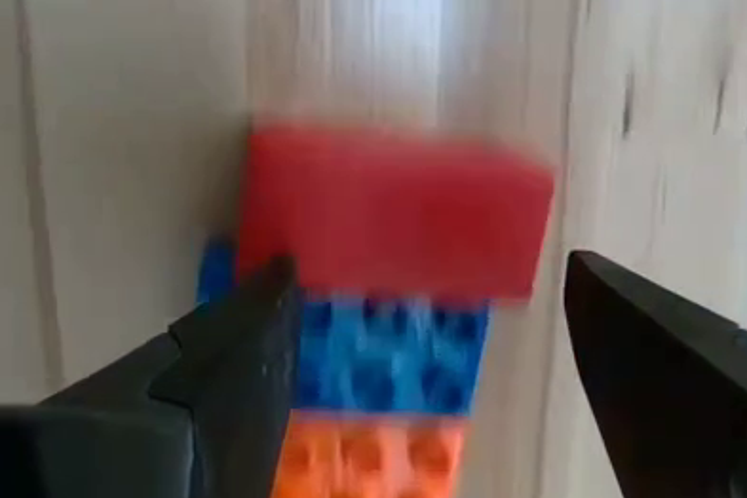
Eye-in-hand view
<question>what in-plane offset gets the end effector aligned with the red block @ (396, 217) in the wrist cam view</question>
<answer>0.2 inches left and 0.3 inches up to line up with the red block @ (396, 217).</answer>
<question>what in-plane offset gets the end effector aligned with the orange block @ (365, 468) in the wrist cam view</question>
<answer>0.5 inches left and 2.1 inches down to line up with the orange block @ (365, 468).</answer>
<question>what in-plane offset gets the end effector aligned with the blue block @ (390, 352) in the wrist cam view</question>
<answer>0.3 inches left and 1.0 inches down to line up with the blue block @ (390, 352).</answer>
<question>Along the gripper's pointing direction, how far is the fingertip plane from the red block @ (396, 217)?</question>
<answer>Something like 0.4 inches.</answer>
